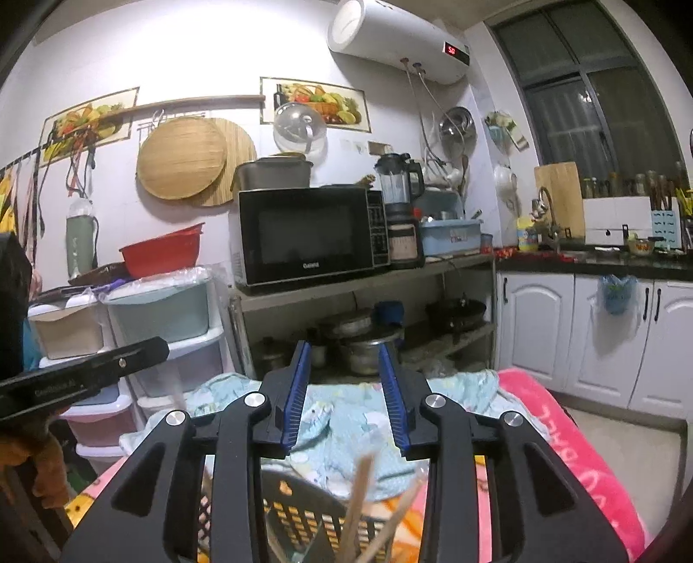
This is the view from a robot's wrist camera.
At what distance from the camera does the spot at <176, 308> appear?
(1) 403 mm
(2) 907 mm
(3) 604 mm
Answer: 3
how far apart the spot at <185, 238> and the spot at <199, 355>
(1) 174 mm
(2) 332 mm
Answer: 2
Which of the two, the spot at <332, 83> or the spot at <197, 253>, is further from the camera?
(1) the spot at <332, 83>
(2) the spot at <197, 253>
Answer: 1
